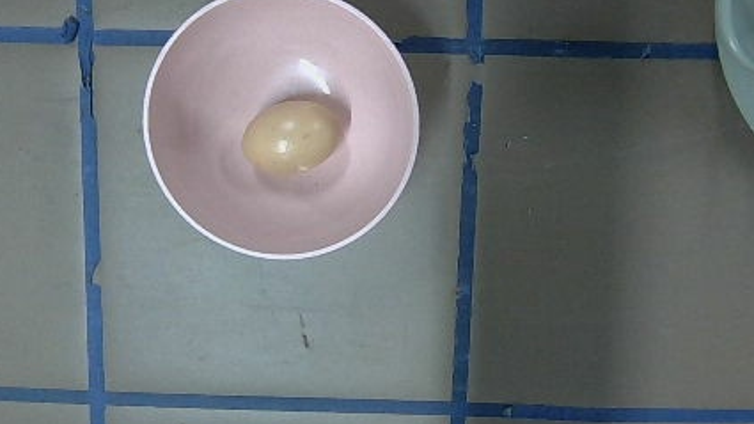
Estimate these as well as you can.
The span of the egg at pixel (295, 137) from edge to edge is 5.6 centimetres.
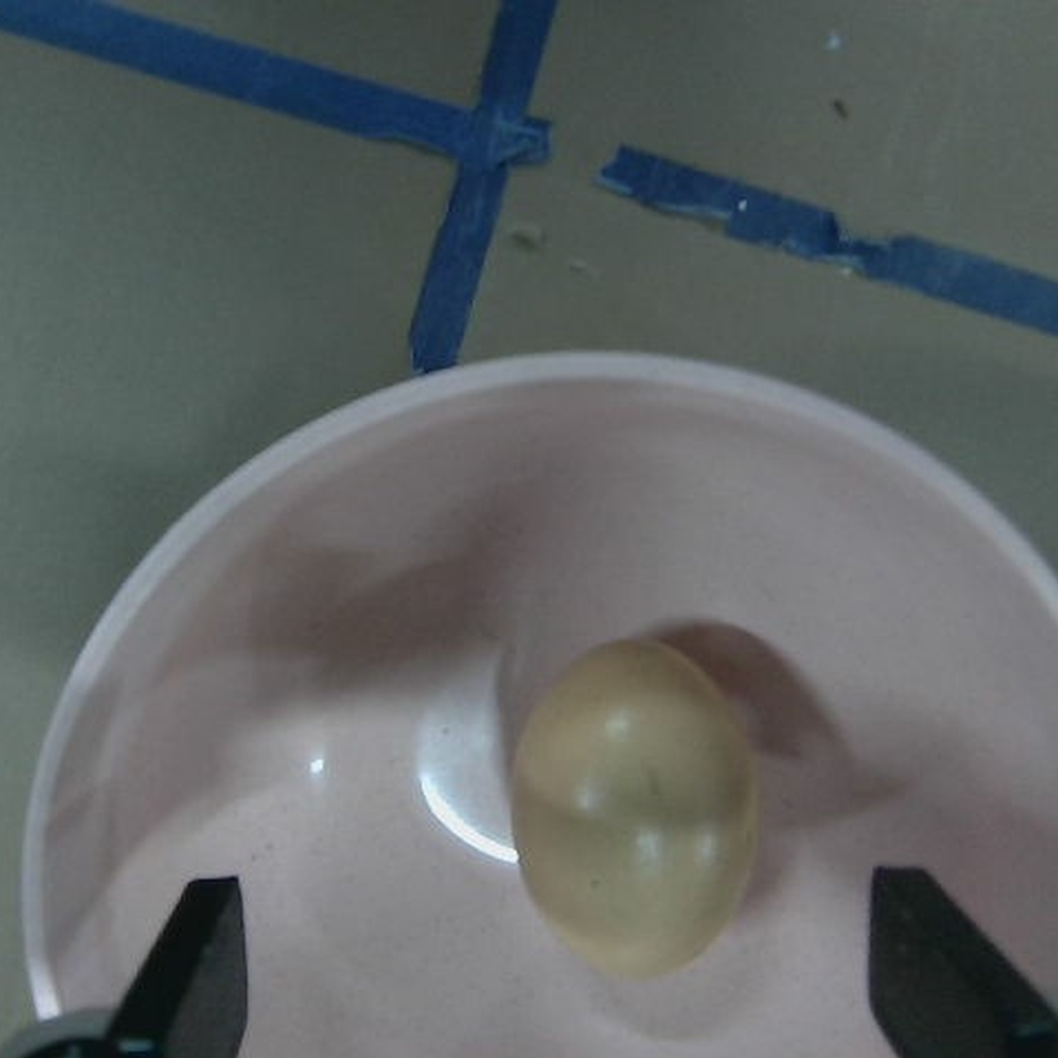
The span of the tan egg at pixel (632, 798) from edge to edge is 4.1 centimetres.
